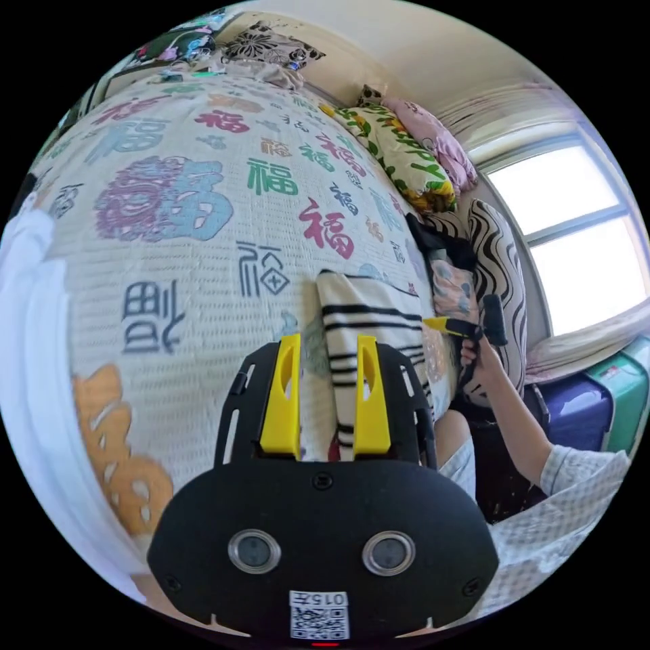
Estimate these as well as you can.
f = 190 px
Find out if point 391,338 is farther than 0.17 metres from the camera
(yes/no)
Yes.

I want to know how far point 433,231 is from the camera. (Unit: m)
0.676 metres.

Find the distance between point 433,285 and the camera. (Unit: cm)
57.5 centimetres.

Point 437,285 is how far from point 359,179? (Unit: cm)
41.4 centimetres.

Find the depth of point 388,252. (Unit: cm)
41.3 centimetres.

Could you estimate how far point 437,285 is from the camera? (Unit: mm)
567 millimetres.

